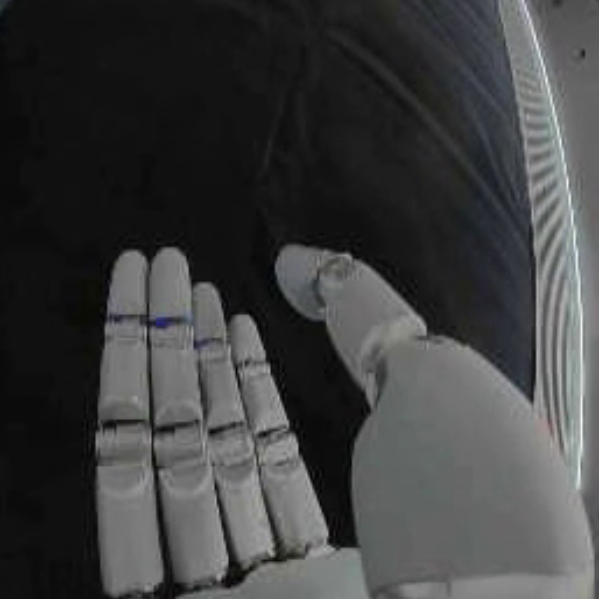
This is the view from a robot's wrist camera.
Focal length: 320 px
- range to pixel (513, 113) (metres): 1.35
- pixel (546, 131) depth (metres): 1.37
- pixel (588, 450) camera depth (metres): 1.00
